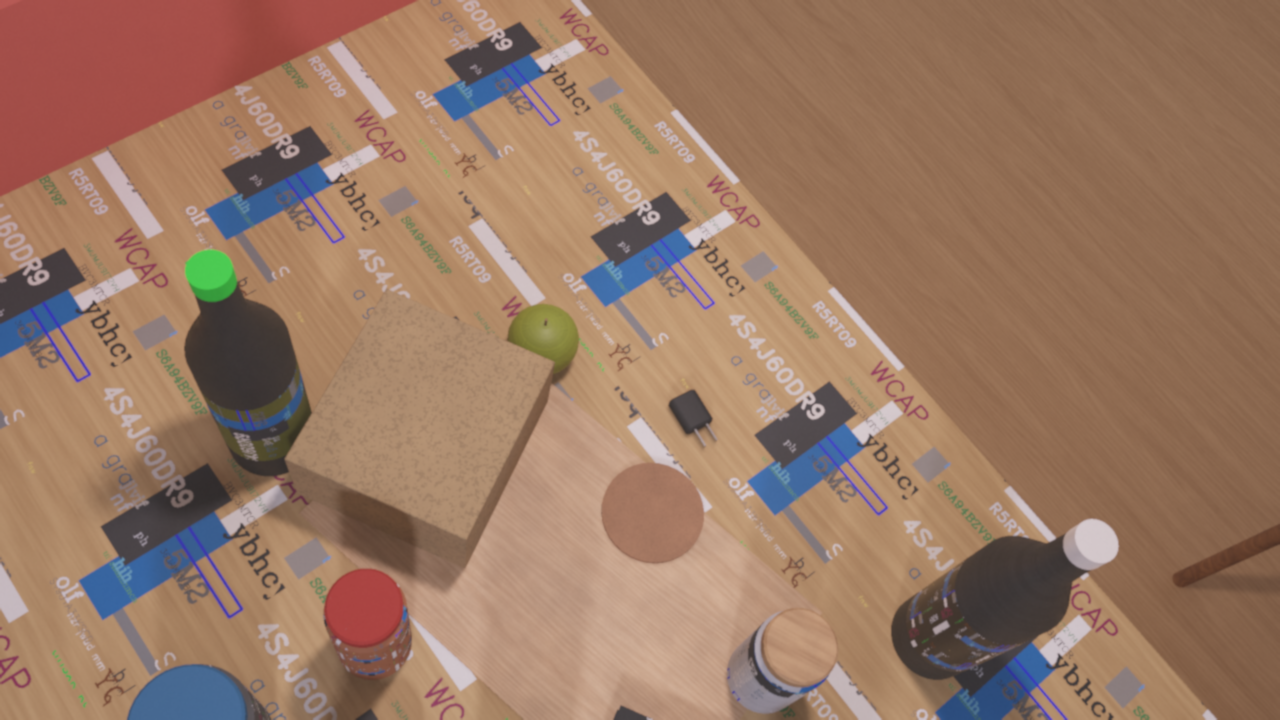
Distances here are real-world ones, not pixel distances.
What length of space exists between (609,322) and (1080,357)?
1416mm

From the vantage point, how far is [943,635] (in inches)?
37.24

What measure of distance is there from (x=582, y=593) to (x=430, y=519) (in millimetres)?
162

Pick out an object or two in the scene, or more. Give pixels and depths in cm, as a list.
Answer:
- jar (368, 623): 85.3 cm
- box (421, 427): 97.1 cm

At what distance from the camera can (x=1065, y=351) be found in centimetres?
225.4

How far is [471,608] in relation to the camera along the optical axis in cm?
100.2

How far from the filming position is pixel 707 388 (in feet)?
3.68

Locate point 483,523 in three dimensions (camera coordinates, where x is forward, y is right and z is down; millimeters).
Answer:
(1003, -133, 139)

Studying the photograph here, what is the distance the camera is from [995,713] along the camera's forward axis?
102.9 centimetres

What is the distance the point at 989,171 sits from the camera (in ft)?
7.91

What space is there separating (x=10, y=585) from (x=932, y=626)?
0.75m

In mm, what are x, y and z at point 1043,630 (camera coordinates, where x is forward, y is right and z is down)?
(867, 297, 199)

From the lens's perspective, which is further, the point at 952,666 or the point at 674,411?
the point at 674,411

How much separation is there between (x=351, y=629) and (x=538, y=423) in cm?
29.3

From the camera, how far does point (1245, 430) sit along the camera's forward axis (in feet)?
7.33

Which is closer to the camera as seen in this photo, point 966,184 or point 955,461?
point 955,461

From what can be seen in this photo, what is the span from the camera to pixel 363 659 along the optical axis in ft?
2.90

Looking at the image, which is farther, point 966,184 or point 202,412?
point 966,184
